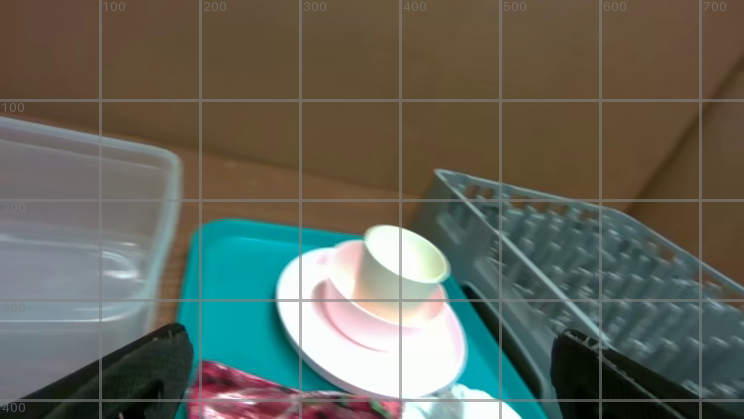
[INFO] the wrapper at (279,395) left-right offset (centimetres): left 6.0
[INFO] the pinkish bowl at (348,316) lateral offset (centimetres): left 2.1
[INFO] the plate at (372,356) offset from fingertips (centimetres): right 0.0, down 18.0 and forward 16.3
